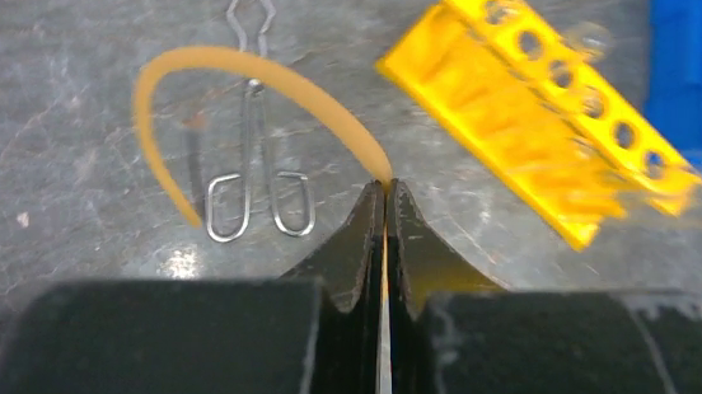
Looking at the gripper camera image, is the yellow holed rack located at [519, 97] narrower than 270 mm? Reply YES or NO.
YES
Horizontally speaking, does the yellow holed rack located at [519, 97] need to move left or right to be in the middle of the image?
left
